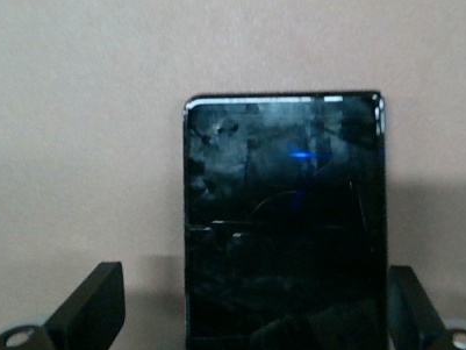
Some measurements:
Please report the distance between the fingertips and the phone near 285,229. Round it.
Around 2 centimetres to the phone near 285,229.
